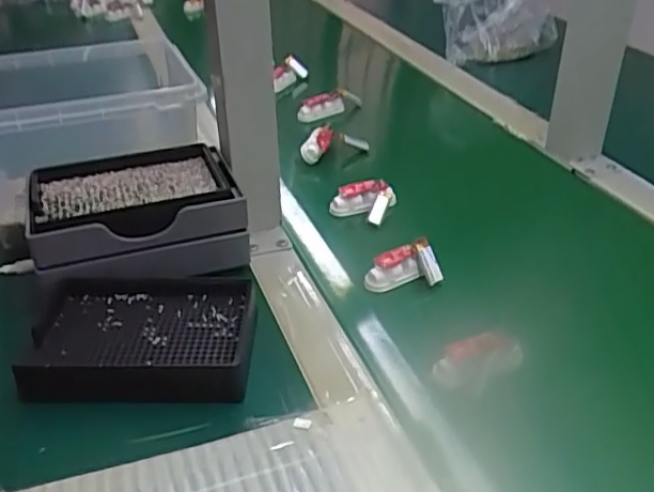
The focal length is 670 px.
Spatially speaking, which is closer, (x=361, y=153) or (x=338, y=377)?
(x=338, y=377)

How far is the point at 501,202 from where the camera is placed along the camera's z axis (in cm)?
96.0

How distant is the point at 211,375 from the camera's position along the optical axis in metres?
0.401

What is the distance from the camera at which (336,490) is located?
355mm

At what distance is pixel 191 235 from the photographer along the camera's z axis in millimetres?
489

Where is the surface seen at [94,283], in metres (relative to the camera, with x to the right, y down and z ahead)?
(-0.164, 0.027, 0.475)

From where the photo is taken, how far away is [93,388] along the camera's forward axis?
409 millimetres

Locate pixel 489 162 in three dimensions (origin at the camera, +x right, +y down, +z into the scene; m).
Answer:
(0.248, -0.128, 1.024)

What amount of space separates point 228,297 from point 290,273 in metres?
0.074

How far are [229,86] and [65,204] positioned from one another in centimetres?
15.1

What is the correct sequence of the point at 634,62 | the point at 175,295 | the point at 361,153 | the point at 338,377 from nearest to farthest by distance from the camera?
the point at 338,377 → the point at 175,295 → the point at 634,62 → the point at 361,153

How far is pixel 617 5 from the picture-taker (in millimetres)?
595

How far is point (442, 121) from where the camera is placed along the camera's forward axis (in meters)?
1.029

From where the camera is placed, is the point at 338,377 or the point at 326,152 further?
the point at 326,152

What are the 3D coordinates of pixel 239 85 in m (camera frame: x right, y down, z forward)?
(-0.062, -0.115, 0.481)

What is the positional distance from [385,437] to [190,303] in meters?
0.168

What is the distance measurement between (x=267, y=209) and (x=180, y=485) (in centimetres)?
30.3

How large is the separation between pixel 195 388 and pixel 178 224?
0.416 ft

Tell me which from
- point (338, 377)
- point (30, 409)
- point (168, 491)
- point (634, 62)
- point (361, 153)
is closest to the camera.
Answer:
point (168, 491)

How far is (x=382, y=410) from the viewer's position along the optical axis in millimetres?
403

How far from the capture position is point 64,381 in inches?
15.82

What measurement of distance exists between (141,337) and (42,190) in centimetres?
15.8

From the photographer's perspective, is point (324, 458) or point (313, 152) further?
point (313, 152)
